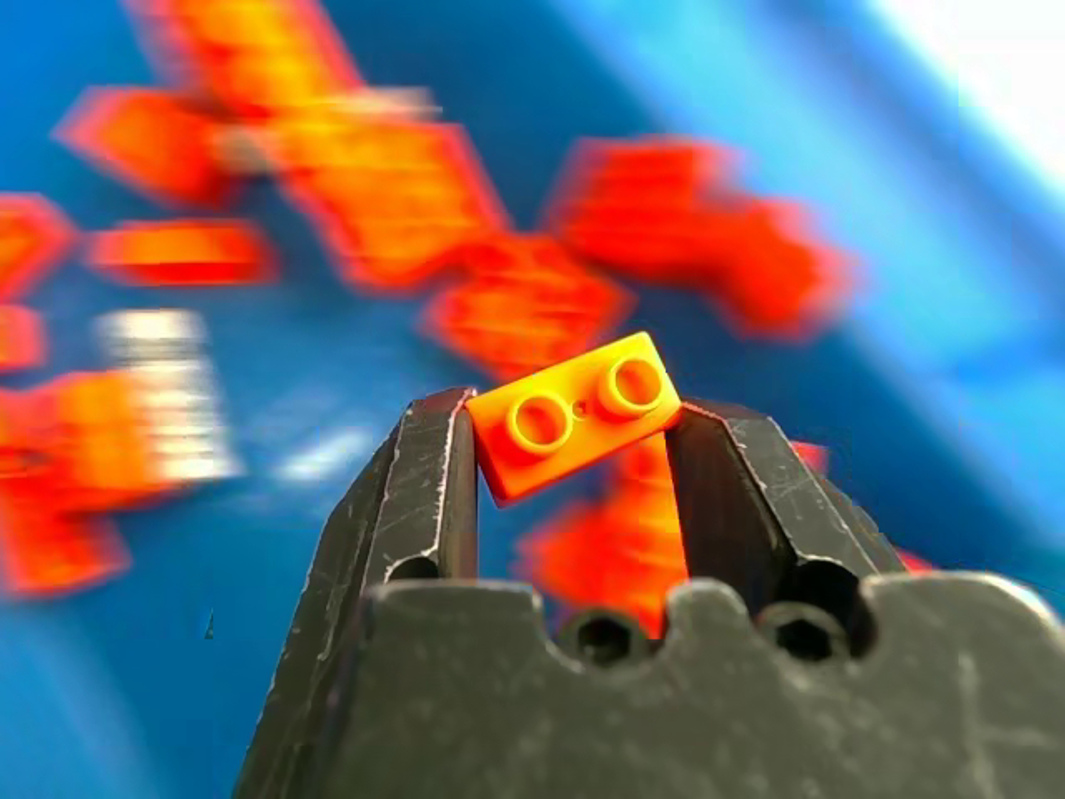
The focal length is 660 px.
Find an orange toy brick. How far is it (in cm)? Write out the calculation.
Pixel: (574, 415)
Edges: (483, 454), (665, 373)
Size in the image = sqrt((665 - 483)^2 + (454 - 373)^2) = 199 px
Actual size: about 3.0 cm
Depth = focal length * actual size / size in the image = 660 * 3.0 / 199 = 9.9 cm
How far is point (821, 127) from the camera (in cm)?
16.3
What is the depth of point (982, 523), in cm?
14.6
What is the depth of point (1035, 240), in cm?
15.6
